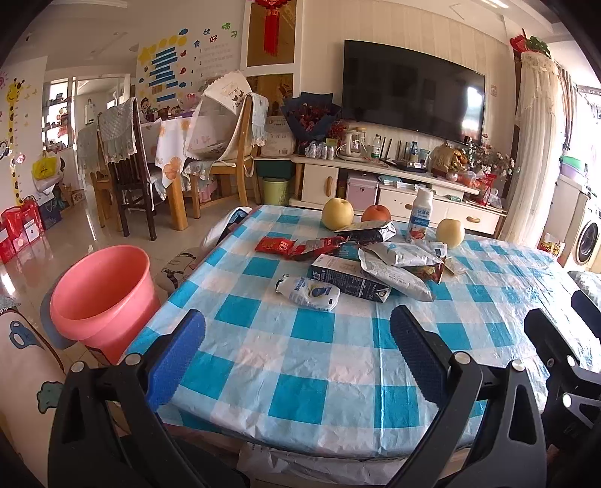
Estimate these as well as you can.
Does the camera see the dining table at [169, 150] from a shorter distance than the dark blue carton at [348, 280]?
nope

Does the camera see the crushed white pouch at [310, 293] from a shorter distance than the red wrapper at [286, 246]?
yep

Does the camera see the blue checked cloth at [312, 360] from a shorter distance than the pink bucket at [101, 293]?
yep

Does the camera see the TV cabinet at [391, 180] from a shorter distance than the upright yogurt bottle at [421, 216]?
nope

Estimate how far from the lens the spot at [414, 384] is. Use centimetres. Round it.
22 centimetres

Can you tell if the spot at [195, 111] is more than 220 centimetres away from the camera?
nope

